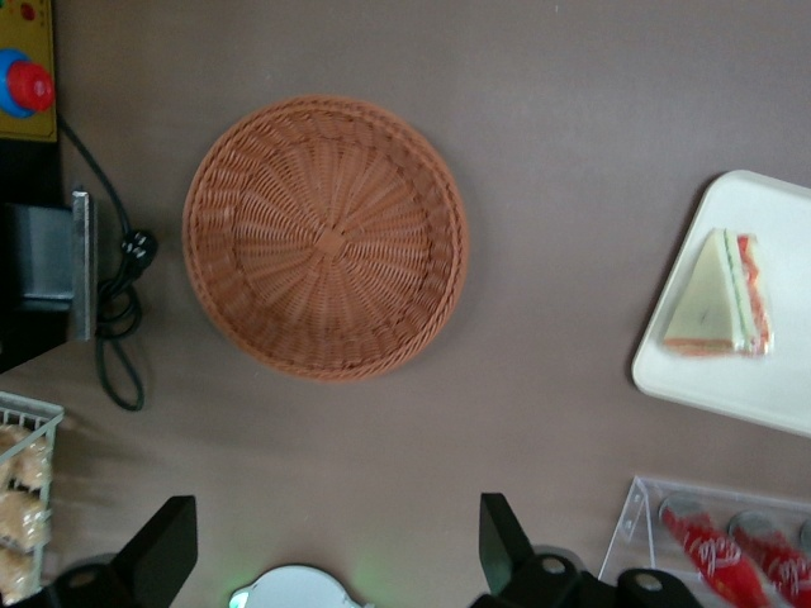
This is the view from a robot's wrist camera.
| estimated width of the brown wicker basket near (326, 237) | 288 mm |
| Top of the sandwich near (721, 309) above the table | 115 mm |
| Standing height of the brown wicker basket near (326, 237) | 54 mm |
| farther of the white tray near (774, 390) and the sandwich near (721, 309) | The white tray |
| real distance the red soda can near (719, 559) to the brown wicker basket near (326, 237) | 548 mm |
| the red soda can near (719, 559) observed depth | 526 mm |
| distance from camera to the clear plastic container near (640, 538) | 645 mm |
